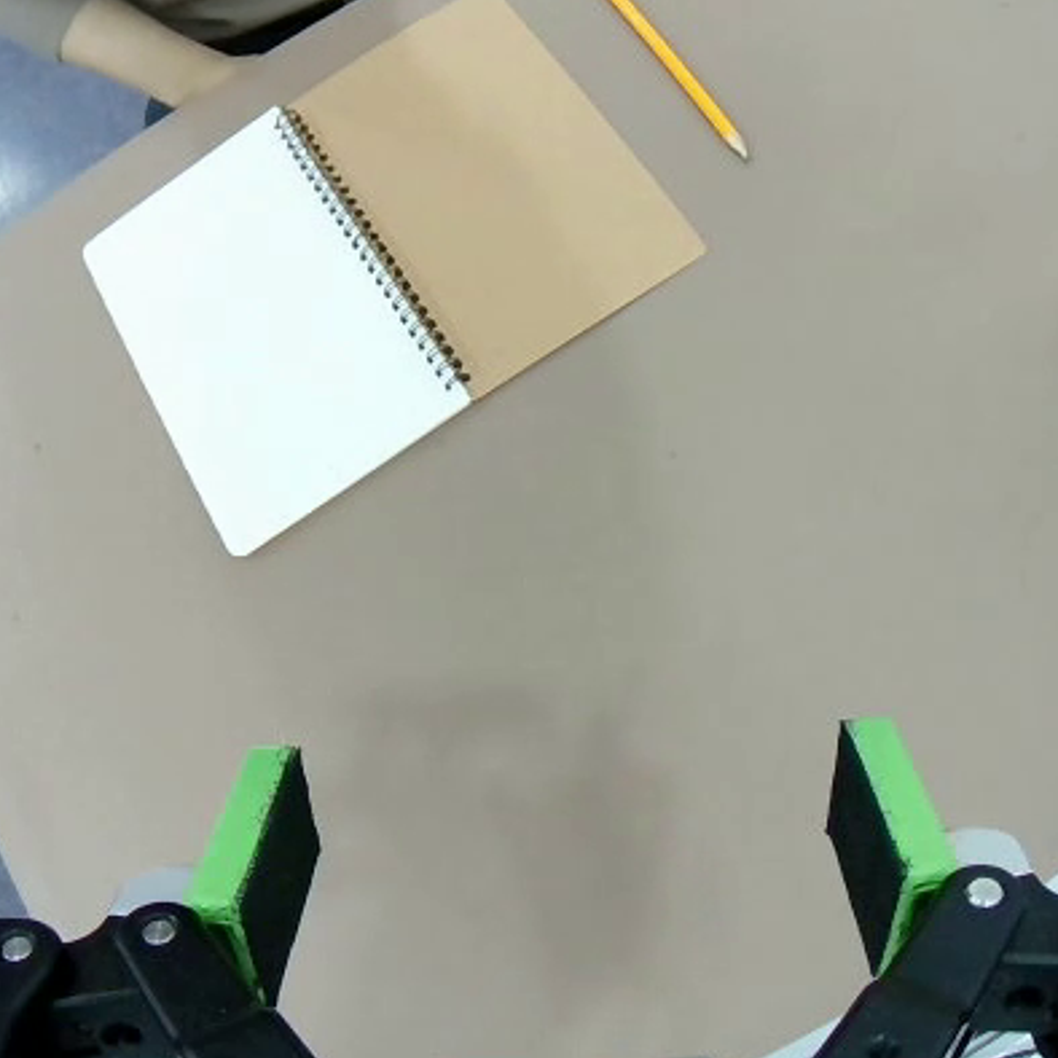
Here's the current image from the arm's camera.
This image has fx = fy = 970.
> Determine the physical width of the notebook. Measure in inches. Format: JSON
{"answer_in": 11.0}
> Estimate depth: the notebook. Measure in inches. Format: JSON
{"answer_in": 19.3}
